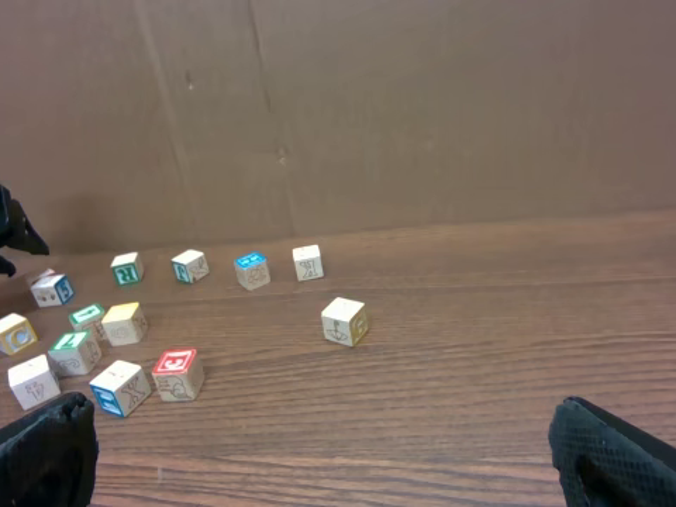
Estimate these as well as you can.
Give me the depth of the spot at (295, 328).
44.3 cm.
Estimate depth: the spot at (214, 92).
57.7 cm.
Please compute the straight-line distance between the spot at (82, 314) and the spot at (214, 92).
30.9 cm.
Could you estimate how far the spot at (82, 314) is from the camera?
46.7 cm.
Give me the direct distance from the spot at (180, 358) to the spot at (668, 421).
35.2 cm.
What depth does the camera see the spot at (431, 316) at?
43.0 cm.
